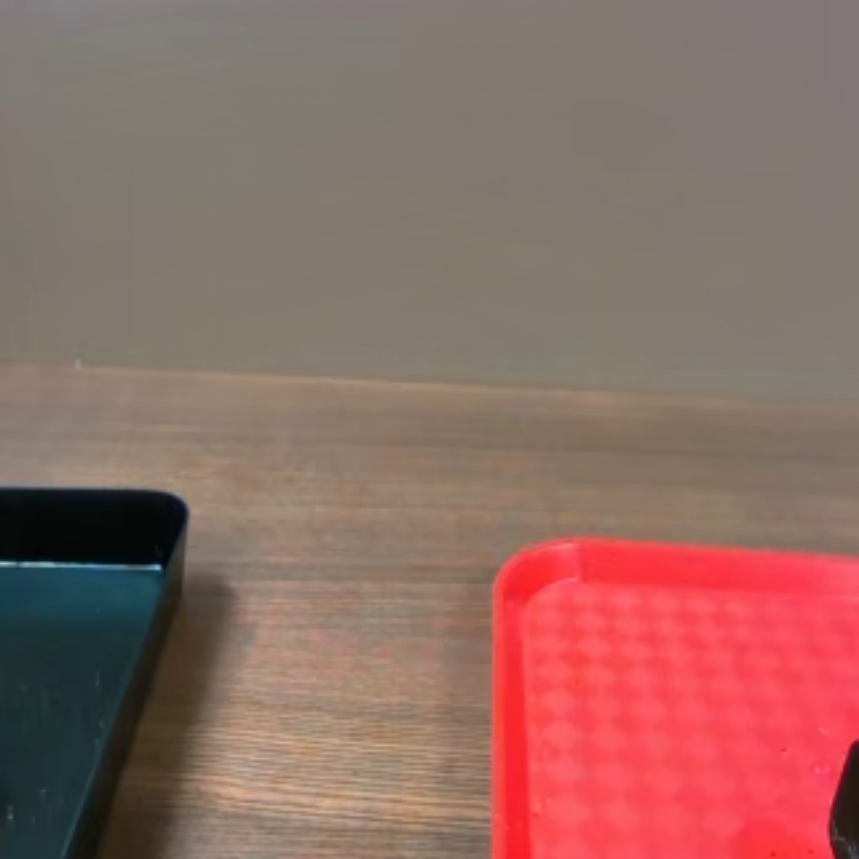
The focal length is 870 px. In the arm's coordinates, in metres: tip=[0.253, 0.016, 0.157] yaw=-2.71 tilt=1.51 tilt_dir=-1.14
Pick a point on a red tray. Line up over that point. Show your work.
Red tray: pixel (830, 643)
Going straight down, the gripper lands: below the image
Gap right in the image ≈ 0.193 m
Gap up in the image ≈ 0.228 m
Image right, in the arm's axes = (cos(yaw), sin(yaw)) = (cos(-2.71), sin(-2.71)) = (-0.908, -0.418)
Image up, in the arm's axes = (-sin(yaw), cos(yaw)) = (0.418, -0.908)
Move = gap right * image right + gap up * image up = 0.193 * (-0.908, -0.418) + 0.228 * (0.418, -0.908) = (-0.080, -0.288) m
Target = tip + move = (0.253, 0.016) + (-0.080, -0.288) = (0.173, -0.272) m
Distance to move = sqrt((-0.080)^2 + (-0.288)^2) = 0.299 m
Lined up before moving (within 0.02 m)? 0.299 >= 0.02, so no
